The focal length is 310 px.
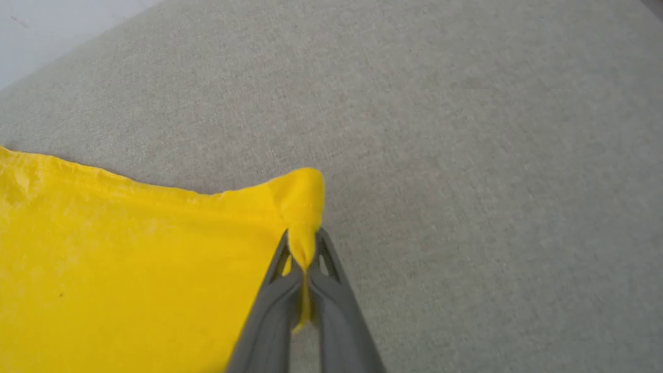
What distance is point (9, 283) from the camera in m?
0.192

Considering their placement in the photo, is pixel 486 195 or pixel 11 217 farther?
pixel 11 217

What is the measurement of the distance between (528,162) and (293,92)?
0.145m

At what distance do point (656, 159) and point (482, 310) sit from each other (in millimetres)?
118

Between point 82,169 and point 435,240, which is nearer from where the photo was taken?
point 435,240

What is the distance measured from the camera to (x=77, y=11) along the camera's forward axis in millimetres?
391

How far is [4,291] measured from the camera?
190mm

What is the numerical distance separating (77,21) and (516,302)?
1.907 ft

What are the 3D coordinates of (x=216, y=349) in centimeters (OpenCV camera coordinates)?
(-5.9, 8.5, 15.5)

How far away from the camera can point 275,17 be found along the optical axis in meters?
0.248

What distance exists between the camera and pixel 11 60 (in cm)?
41.1

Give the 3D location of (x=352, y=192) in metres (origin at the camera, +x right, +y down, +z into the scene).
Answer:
(0.011, 0.004, 0.178)

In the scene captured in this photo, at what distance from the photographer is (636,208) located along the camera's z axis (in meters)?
0.156

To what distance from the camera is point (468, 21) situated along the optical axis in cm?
21.3

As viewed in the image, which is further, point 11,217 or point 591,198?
point 11,217

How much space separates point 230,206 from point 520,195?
15.6cm

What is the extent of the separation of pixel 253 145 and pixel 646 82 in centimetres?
22.9

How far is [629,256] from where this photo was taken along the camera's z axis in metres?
0.149

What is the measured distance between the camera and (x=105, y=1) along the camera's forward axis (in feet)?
1.288

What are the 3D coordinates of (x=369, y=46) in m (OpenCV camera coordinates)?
(0.026, -0.095, 0.217)

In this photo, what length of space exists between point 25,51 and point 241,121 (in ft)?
1.498
